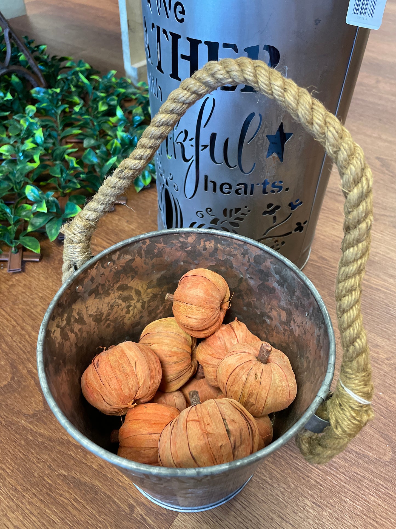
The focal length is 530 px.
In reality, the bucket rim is 0.200 m wide.
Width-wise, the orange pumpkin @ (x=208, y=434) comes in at 0.072 m.
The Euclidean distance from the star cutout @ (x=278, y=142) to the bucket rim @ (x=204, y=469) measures 0.329 m.
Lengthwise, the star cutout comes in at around 0.038 m.
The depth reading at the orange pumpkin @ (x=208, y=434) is 0.377 m.
